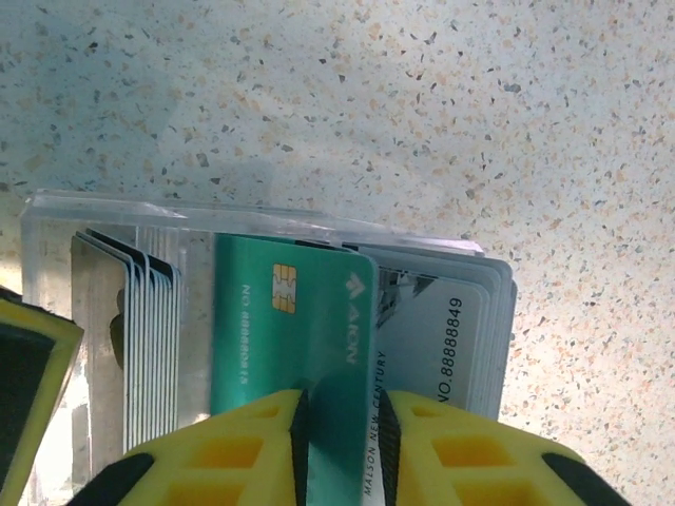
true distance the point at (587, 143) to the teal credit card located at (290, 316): 15 cm
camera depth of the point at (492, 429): 7 cm
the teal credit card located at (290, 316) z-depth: 10 cm
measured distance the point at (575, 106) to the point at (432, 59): 7 cm
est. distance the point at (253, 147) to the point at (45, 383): 9 cm
